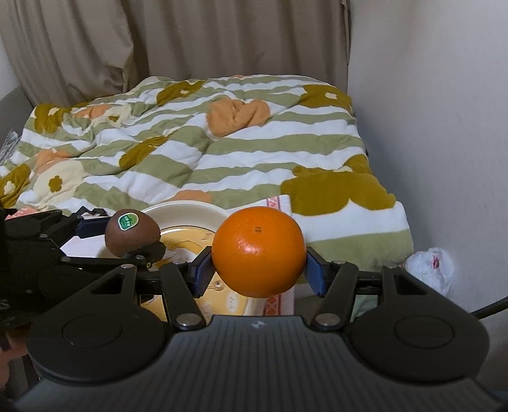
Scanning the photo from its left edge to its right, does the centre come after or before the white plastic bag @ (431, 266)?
before

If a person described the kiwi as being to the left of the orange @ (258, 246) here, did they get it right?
yes

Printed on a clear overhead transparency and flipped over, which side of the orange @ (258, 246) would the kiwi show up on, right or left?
right

